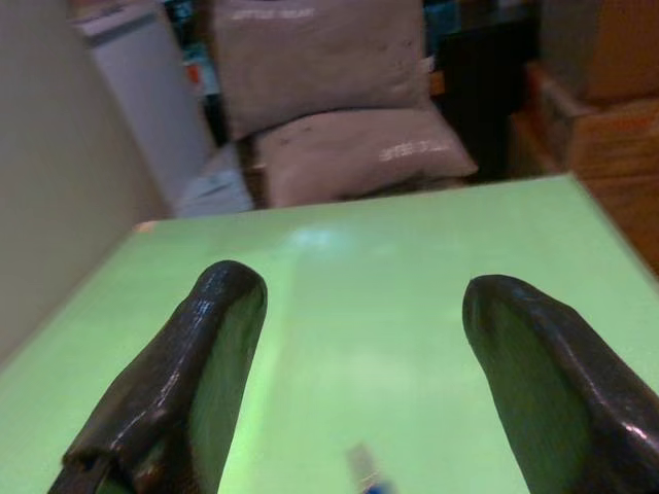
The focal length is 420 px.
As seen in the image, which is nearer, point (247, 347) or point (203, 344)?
point (203, 344)

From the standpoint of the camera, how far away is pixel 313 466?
29.2 centimetres

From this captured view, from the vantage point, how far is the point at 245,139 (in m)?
0.926

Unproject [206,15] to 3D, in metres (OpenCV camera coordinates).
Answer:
(-0.267, -0.490, 0.867)

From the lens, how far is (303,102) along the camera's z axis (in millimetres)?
860

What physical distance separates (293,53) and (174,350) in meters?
0.868

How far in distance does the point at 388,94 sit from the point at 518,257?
0.553 m

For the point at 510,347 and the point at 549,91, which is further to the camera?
the point at 549,91

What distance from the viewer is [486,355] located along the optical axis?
98 millimetres

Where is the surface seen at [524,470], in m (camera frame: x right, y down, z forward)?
(0.037, 0.043, 0.080)

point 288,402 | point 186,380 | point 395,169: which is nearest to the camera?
point 186,380

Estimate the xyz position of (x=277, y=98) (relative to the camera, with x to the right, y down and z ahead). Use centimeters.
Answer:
(-11.5, -30.9, 85.2)

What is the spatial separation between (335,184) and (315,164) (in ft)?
0.193

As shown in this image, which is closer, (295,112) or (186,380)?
(186,380)

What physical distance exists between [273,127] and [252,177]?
131mm

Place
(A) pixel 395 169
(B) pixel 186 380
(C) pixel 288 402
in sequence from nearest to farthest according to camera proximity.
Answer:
(B) pixel 186 380 < (C) pixel 288 402 < (A) pixel 395 169

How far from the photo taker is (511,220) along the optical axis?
488mm

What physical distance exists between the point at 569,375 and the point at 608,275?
1.288 ft

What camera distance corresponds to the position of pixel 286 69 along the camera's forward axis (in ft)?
2.738

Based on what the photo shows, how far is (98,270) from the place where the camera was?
22.46 inches

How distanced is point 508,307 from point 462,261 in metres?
0.376

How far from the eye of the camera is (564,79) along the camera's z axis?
3.136 feet

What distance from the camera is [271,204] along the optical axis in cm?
88.8
